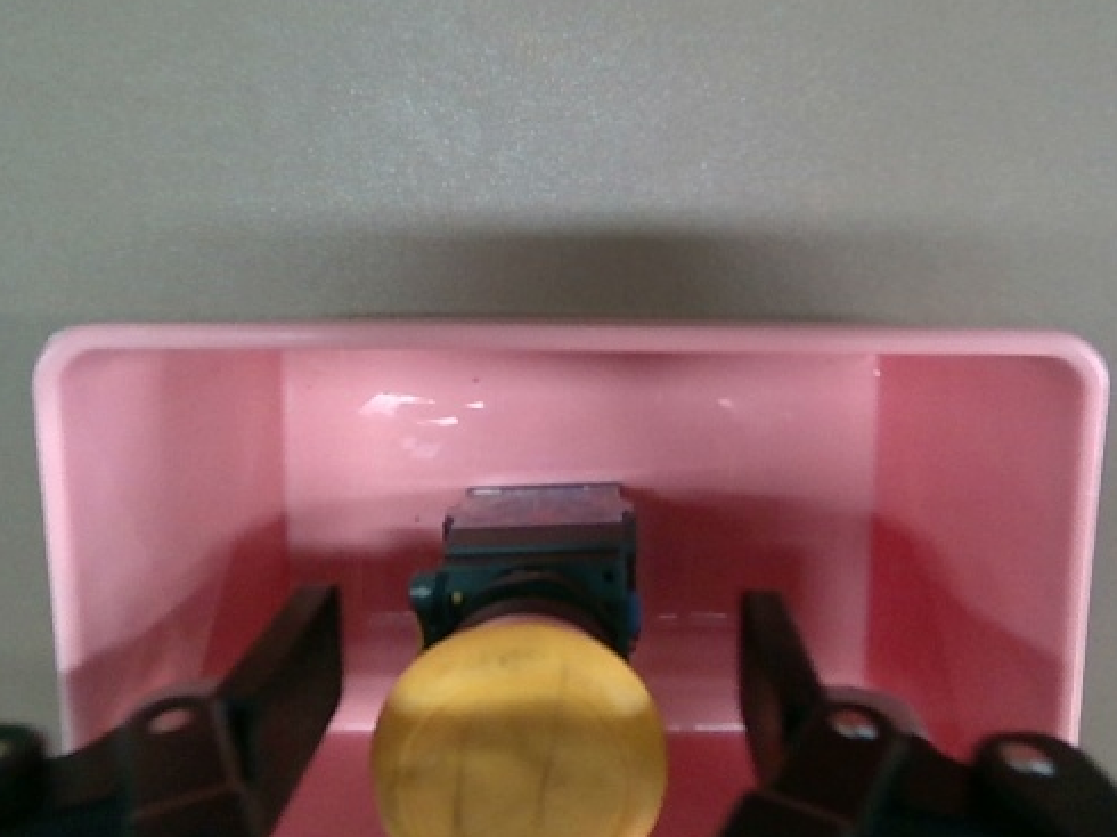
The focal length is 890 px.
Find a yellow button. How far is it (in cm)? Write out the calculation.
Location: (520, 737)
Opposite edges: (374, 733), (662, 733)
Span in pixels = 662 - 374 = 288 px
Actual span ~ 3.7 cm
Distance = focal length * actual span / span in pixels = 890 * 3.7 / 288 = 11.4 cm
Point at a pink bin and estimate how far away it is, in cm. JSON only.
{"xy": [901, 480], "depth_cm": 18.1}
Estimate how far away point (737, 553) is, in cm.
19.4
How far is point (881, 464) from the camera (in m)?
0.191
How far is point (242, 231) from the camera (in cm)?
18.5
